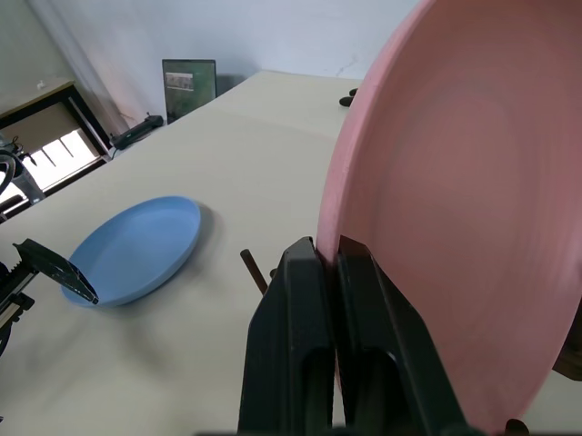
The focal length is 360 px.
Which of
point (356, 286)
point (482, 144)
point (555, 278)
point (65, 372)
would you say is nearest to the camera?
point (356, 286)

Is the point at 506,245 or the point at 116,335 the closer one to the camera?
the point at 506,245

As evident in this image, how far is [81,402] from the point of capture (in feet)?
1.057

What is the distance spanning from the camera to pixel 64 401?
1.079ft

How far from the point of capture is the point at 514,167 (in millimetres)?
159

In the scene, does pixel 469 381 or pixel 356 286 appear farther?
pixel 469 381

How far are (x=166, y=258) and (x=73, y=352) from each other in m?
0.135

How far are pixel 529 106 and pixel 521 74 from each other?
0.056 ft

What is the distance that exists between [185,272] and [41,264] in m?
0.179

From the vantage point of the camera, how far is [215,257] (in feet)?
1.350

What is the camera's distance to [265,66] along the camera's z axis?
0.881 metres

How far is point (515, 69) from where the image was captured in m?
0.137

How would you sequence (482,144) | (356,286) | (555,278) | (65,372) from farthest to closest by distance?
(65,372) > (555,278) > (482,144) > (356,286)

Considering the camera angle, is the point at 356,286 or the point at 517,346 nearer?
the point at 356,286

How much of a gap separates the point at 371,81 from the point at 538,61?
107 mm

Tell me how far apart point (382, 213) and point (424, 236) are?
0.97 inches

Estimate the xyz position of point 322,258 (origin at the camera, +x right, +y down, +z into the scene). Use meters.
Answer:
(0.008, 0.009, 0.082)

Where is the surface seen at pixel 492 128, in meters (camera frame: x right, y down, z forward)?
(0.083, -0.036, 0.144)

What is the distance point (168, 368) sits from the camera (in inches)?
12.66

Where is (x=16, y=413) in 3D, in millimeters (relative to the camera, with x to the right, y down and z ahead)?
(-254, 183, 335)

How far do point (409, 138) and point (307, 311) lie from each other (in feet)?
0.259

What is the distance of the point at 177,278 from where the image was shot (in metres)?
0.404

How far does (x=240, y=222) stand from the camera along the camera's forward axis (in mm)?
444
